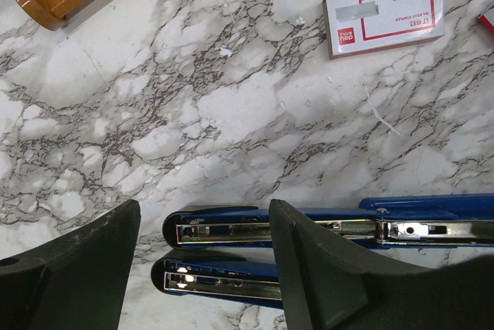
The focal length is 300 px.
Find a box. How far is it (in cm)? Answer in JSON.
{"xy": [372, 25], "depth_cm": 18.9}
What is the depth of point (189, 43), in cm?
21.7
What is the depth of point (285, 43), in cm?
20.8
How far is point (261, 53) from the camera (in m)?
0.210
